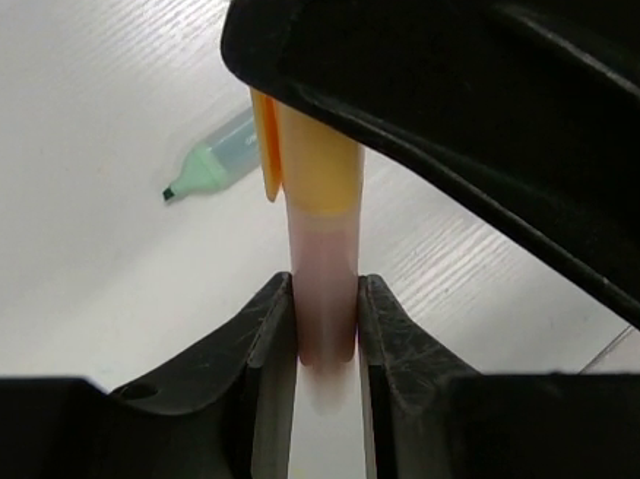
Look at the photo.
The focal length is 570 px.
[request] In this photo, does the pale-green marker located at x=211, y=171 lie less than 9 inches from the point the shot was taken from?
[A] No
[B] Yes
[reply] [A] No
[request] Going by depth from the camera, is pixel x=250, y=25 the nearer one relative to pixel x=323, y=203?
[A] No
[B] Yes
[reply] [B] Yes
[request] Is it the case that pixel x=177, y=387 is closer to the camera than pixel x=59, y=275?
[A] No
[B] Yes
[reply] [B] Yes
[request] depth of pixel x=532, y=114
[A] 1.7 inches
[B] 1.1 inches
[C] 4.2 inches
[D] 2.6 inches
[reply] [D] 2.6 inches
